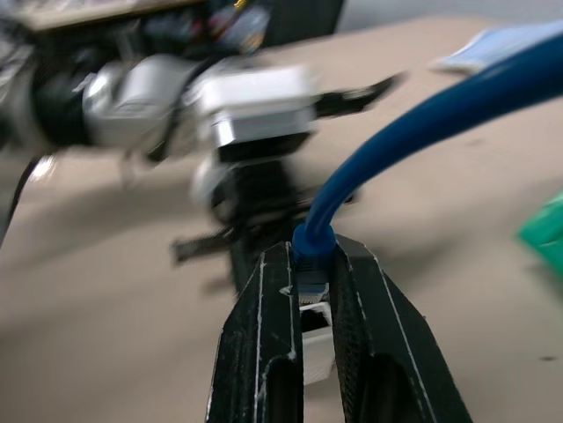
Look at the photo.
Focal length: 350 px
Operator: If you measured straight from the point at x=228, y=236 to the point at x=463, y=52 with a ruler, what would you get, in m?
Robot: 0.454 m.
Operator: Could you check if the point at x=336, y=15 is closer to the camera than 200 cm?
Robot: Yes.
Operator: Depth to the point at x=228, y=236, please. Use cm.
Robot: 18.0 cm.
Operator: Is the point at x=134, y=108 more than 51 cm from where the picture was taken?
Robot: No.
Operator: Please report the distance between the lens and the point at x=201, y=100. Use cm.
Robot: 16.9 cm.
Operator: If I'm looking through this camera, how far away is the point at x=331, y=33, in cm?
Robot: 90.1 cm.
